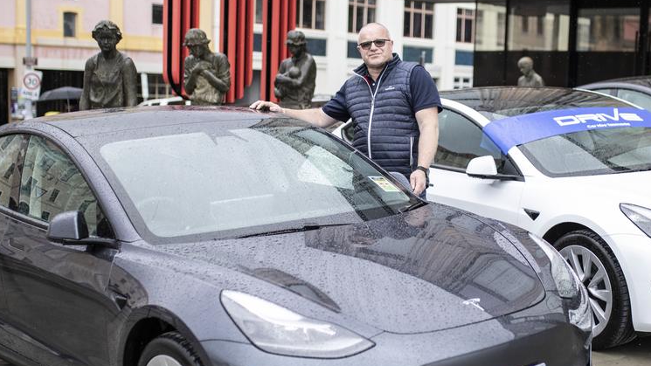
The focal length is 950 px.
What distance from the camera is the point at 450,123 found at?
6.52 meters

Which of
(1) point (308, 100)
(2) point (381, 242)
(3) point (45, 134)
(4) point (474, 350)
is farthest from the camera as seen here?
(1) point (308, 100)

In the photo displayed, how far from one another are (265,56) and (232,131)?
1505 centimetres

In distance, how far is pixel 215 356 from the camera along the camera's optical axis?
321cm

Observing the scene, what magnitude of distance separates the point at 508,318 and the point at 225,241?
117 centimetres

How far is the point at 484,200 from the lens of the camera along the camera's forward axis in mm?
5886

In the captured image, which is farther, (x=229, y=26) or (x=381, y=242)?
(x=229, y=26)

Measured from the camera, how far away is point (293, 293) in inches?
131

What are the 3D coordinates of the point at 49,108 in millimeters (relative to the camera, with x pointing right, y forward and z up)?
(-9846, 35176, 2665)

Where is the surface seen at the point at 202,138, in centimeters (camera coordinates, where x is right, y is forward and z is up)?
(-56, 446, 21)

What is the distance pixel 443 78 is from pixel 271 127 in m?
45.0

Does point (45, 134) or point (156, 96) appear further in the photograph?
point (156, 96)

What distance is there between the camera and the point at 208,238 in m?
3.85

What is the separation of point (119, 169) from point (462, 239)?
1.49 meters

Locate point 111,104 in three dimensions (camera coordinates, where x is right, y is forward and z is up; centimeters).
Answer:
(-235, 1078, 87)

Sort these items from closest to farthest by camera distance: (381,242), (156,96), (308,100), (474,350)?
(474,350), (381,242), (308,100), (156,96)

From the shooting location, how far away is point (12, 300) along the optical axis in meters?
4.46

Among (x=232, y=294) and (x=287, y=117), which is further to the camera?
(x=287, y=117)

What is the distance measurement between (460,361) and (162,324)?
43.5 inches

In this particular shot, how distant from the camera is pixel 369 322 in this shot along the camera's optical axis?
10.6ft

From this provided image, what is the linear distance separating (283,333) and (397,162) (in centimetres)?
278

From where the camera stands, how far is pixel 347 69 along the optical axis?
151ft

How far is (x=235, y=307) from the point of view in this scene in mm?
3277
